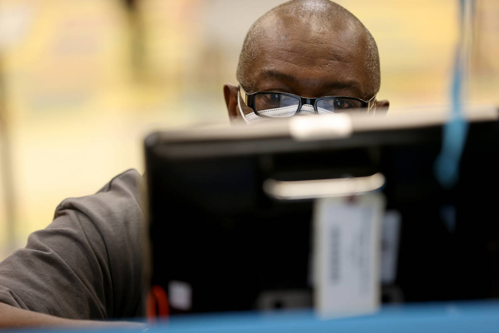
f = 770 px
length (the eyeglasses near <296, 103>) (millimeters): 150
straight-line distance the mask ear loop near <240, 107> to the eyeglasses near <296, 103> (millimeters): 116
